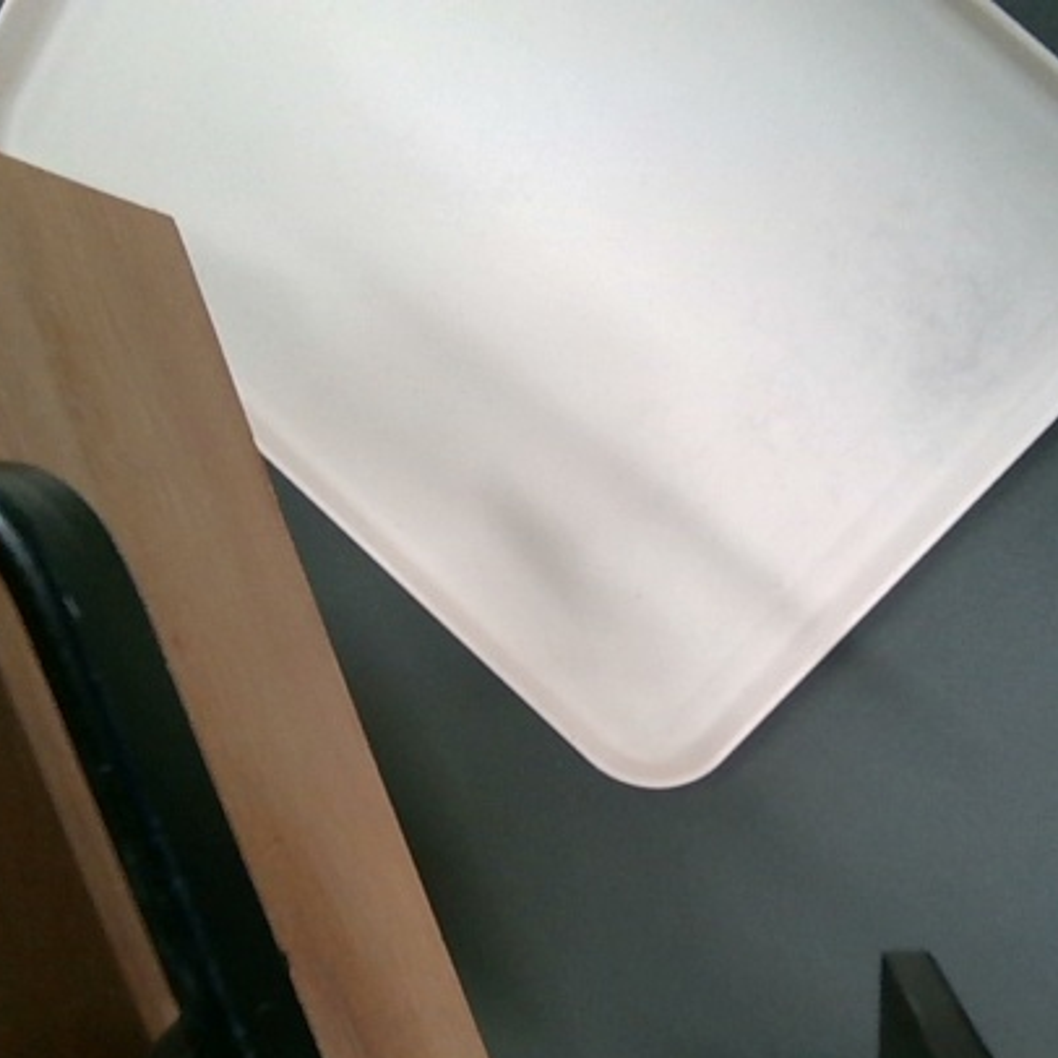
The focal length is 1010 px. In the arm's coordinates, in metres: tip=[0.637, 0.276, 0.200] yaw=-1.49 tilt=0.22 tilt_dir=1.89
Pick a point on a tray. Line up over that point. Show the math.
Tray: at (647, 319)
Where the gripper would land: (743, 669)
Offset right in the image ≈ -0.032 m
Offset up in the image ≈ 0.122 m
Image right, in the arm's axes = (cos(yaw), sin(yaw)) = (cos(-1.49), sin(-1.49)) = (0.081, -0.997)
Image up, in the arm's axes = (-sin(yaw), cos(yaw)) = (0.997, 0.081)
Move = offset right × image right + offset up × image up = -0.032 × (0.081, -0.997) + 0.122 × (0.997, 0.081) = (0.119, 0.042) m
Target = tip + move = (0.637, 0.276) + (0.119, 0.042) = (0.756, 0.318) m
Length of the move = √(0.119² + 0.042²) = 0.126 m
Lined up to begin with (within 0.02 m)? 0.126 ≥ 0.02, so no
